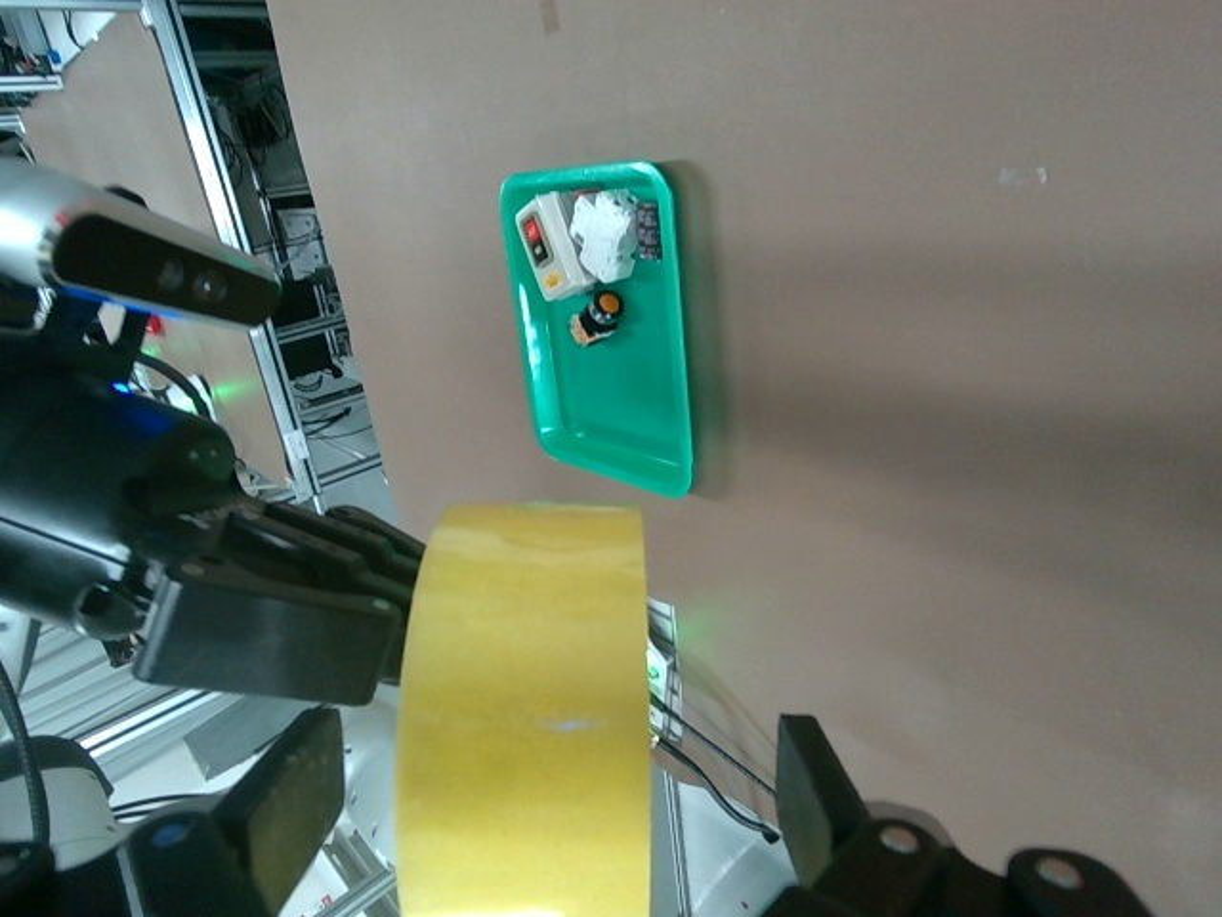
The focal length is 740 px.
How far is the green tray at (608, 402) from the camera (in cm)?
79.8
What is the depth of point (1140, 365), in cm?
45.2
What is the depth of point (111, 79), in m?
2.007
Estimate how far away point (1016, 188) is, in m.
0.469
